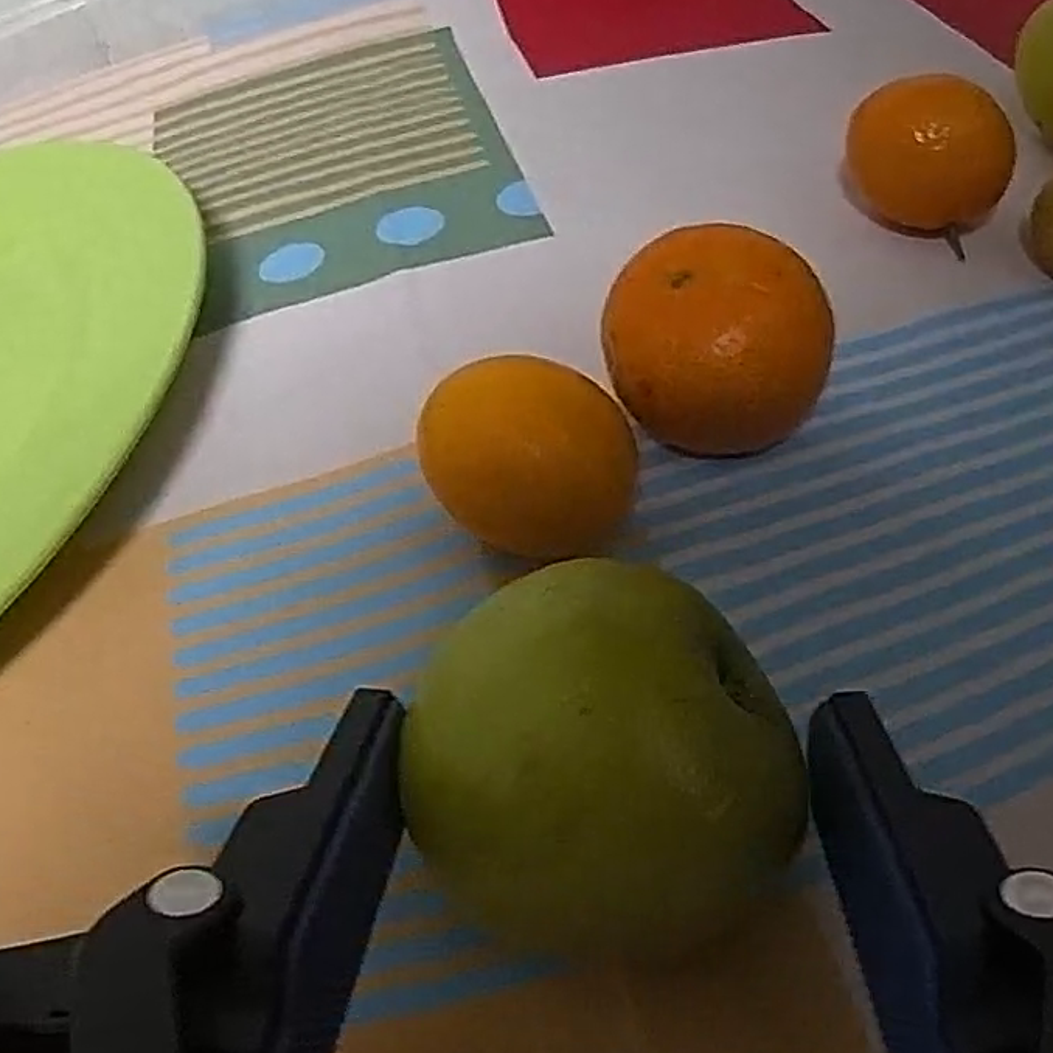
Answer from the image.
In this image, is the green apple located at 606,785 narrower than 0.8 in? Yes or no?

No.

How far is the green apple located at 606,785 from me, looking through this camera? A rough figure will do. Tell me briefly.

4 in or so.

